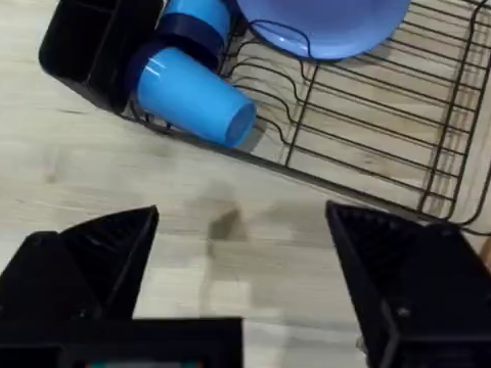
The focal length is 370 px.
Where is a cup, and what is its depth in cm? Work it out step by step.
Location: (183, 93)
Edge pixels: (135, 66), (252, 125)
Size in the image = sqrt((252 - 135)**2 + (125 - 66)**2) = 131 px
True size ~ 12.8 cm
Depth = focal length * true size / size in the image = 370 * 12.8 / 131 = 36.2 cm
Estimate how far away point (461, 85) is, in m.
0.456
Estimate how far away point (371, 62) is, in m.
0.465
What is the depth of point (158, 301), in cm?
43.0
